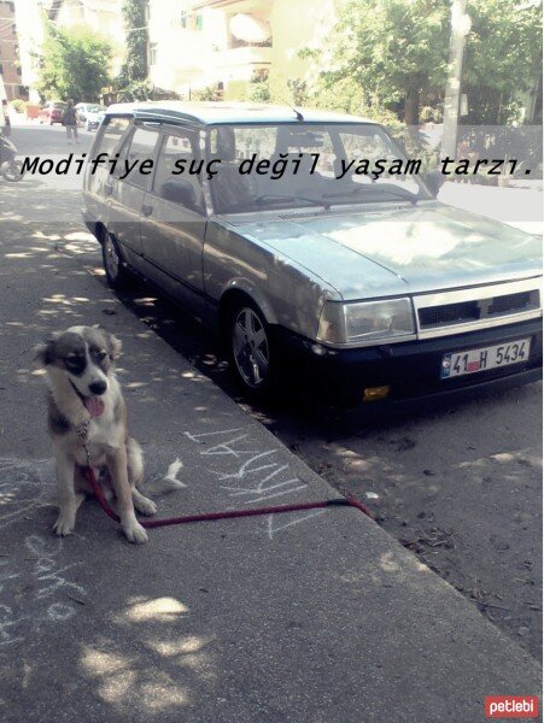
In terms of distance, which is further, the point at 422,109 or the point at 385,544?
the point at 422,109

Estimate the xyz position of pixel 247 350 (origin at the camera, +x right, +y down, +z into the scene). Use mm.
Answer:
(-174, -83, 4840)

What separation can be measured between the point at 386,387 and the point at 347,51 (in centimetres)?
1853

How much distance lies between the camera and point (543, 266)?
4531 mm

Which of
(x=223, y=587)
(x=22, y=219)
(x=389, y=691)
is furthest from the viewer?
(x=22, y=219)

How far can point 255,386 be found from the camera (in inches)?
189

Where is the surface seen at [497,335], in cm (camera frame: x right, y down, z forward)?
(146, -17, 434)

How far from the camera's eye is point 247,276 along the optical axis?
4.63m

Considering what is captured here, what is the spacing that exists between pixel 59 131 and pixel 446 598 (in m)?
41.5

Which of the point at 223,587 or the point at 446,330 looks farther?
the point at 446,330

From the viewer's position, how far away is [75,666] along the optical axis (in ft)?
8.29

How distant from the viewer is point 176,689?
2438mm

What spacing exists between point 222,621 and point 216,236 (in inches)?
117

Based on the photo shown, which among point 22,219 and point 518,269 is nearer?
point 518,269

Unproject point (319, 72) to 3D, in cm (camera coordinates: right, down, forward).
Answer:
(149, -913, 2120)

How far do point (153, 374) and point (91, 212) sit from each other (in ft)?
10.6

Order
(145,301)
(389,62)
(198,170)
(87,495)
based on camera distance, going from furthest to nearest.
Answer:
(389,62)
(145,301)
(198,170)
(87,495)

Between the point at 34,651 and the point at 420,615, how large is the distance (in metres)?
1.56

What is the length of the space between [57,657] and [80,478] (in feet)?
3.28

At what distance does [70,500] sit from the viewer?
330cm

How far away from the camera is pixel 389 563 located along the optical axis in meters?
3.15

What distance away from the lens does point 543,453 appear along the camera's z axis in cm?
425

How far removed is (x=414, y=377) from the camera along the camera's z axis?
13.6ft
